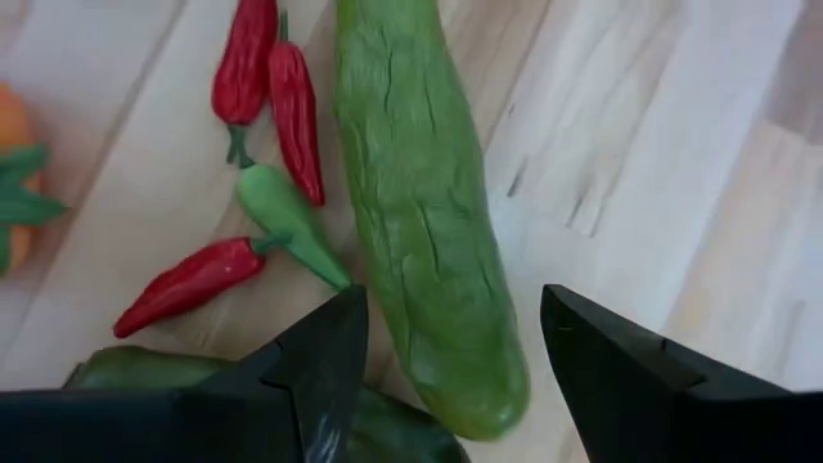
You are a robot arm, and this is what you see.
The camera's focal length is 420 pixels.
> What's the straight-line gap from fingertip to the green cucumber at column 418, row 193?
I estimate 3.4 centimetres.
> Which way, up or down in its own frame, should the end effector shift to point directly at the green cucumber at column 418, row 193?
It's up in the gripper's frame.
